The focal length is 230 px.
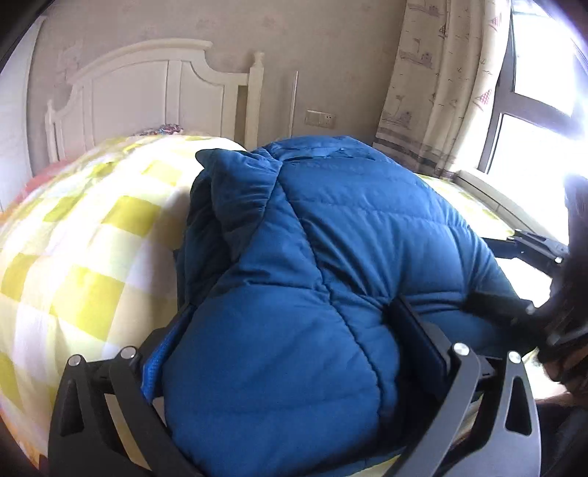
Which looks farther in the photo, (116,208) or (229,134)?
(229,134)

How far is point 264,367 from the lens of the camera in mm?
70

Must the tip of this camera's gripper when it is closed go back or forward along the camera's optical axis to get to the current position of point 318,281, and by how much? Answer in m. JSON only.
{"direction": "back", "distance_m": 0.026}

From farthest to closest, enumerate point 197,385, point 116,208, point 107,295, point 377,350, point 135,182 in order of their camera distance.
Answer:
point 135,182
point 116,208
point 107,295
point 377,350
point 197,385

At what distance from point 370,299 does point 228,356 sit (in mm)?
73

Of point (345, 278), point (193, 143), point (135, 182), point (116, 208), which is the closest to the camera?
point (345, 278)

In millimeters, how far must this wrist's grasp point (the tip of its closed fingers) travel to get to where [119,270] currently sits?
146

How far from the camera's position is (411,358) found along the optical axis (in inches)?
3.24

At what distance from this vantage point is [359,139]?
1247 mm

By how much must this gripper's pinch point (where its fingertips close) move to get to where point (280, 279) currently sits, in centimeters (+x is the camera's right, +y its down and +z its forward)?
(-0.6, -1.8, -3.1)

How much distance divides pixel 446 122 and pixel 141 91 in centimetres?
148.7

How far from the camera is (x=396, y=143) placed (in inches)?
37.56

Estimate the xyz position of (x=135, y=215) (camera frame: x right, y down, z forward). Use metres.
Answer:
(-0.166, -0.027, 0.194)

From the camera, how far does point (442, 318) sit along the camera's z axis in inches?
4.44

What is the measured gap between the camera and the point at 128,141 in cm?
39.5

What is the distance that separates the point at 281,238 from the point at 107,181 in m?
0.281

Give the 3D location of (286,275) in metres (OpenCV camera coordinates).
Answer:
(-0.004, 0.015, 0.101)

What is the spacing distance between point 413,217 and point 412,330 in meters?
0.080

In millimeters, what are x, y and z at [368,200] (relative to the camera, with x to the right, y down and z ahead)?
(46, -25, 134)

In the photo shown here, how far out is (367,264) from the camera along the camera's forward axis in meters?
0.112

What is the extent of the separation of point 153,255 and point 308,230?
14.6cm

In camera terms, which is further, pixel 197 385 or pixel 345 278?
pixel 345 278

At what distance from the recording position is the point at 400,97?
33.46 inches

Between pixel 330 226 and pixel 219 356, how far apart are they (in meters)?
0.082

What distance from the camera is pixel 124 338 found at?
116 millimetres

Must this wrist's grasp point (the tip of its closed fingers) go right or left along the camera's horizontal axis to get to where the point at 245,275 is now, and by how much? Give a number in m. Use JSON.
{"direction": "left", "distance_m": 0.022}

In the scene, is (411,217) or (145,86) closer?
(411,217)
